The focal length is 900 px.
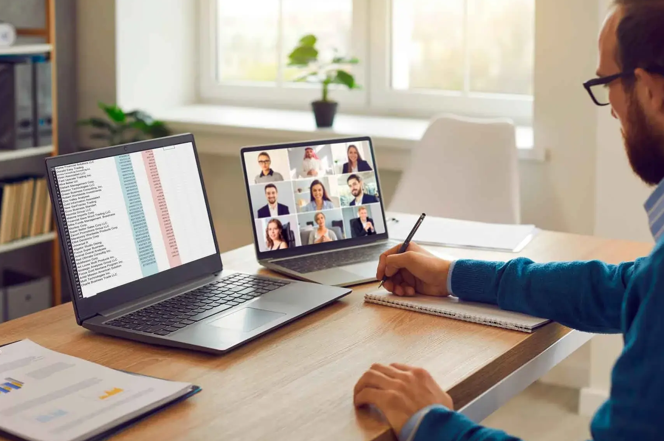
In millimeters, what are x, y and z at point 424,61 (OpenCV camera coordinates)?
(385, -660, 3732)

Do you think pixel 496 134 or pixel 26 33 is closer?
pixel 496 134

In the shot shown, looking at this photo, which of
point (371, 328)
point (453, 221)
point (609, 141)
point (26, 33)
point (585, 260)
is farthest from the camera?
point (26, 33)

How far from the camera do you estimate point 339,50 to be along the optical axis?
3.91 metres

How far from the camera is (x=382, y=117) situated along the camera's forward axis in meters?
3.86

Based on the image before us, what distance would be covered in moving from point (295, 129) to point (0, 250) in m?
1.21

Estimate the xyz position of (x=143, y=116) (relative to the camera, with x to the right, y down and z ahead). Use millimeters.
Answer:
(-781, -429, 3699)

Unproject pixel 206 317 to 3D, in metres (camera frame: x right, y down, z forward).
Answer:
(-0.20, 0.16, 1.44)

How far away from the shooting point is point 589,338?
1670mm

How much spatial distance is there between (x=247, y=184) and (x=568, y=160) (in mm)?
1694

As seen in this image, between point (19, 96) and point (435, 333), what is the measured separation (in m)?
2.39

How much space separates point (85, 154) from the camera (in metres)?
1.43

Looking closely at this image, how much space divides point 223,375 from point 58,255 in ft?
8.69

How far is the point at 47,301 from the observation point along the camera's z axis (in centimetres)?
351

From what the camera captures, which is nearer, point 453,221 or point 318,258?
point 318,258

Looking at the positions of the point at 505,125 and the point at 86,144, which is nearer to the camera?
the point at 505,125

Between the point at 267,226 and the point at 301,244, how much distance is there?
0.08 meters

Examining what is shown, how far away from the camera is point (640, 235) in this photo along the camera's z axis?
289cm

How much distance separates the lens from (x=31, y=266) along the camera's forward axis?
392 cm

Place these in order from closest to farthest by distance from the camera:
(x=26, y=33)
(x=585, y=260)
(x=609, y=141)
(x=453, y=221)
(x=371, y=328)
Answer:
(x=371, y=328) → (x=585, y=260) → (x=453, y=221) → (x=609, y=141) → (x=26, y=33)

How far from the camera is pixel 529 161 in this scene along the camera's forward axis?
3.24 m

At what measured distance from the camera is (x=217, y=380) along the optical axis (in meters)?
1.21

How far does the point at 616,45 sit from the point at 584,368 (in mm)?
2341
